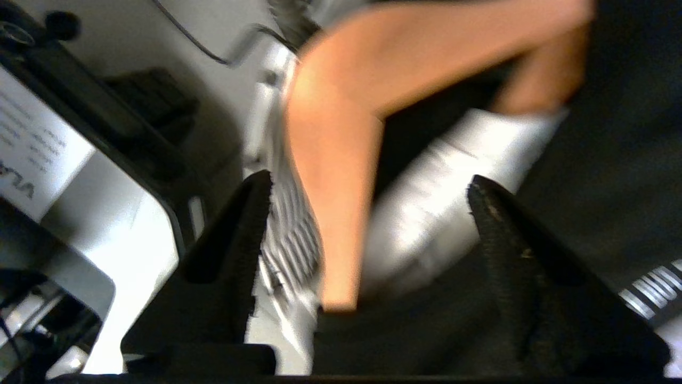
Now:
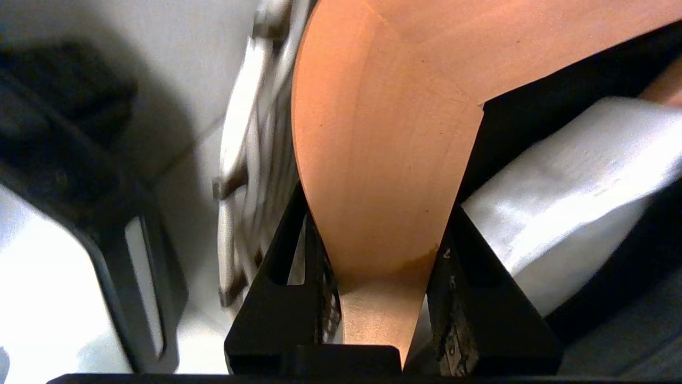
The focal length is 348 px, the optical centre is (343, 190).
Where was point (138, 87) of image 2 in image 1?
[199, 102]
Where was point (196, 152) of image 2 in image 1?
[243, 153]
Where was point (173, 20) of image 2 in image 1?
[227, 48]
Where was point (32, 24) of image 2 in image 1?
[126, 58]
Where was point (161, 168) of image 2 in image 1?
[216, 167]
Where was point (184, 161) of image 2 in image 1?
[233, 161]
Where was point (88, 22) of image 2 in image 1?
[165, 54]
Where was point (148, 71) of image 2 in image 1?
[207, 89]
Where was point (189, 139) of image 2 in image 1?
[238, 143]
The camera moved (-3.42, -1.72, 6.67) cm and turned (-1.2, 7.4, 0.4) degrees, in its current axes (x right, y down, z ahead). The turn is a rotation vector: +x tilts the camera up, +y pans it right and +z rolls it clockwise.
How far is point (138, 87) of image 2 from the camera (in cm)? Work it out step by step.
Match in image 1: (199, 102)
Lens distortion: small
With the camera's turn undone = (199, 102) rotated by (1.2, -7.4, -0.4) degrees = (141, 89)
Parallax in x = 141 - 138 = 3 px, too small to triangulate
Estimated depth: about 36.8 cm
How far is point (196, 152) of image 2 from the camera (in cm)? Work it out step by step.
Match in image 1: (243, 153)
Lens distortion: small
With the camera's turn undone = (243, 153) rotated by (1.2, -7.4, -0.4) degrees = (192, 145)
Parallax in y = 145 - 152 = -7 px, too small to triangulate
Estimated depth: about 39.7 cm
